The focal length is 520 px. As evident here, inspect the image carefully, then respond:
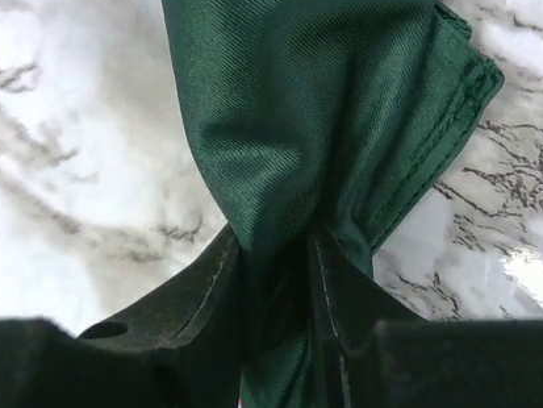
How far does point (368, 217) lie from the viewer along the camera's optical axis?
13.3 cm

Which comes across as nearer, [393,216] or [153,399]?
[153,399]

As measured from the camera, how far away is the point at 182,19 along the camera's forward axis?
0.106m

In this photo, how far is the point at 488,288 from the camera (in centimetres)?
14.6

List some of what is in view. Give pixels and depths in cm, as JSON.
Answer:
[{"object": "napkin", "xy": [296, 41], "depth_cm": 10.4}]

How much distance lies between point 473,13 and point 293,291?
0.082 m

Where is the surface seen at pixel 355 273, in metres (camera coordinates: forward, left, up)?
(0.101, -0.017, -0.013)

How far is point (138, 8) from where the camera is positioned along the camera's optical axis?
0.157 meters

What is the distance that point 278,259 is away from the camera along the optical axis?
0.407 ft

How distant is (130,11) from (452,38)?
99 mm

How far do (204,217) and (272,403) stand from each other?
0.065 meters

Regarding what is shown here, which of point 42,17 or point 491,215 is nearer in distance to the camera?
point 491,215

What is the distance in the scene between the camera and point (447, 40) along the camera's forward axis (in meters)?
0.112

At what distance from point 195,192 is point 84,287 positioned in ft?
0.247

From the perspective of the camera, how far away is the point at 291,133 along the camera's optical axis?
0.367ft

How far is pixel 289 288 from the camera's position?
131 mm

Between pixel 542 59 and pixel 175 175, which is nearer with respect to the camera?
pixel 542 59

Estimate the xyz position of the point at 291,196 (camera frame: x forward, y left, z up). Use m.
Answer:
(0.117, -0.005, 0.002)
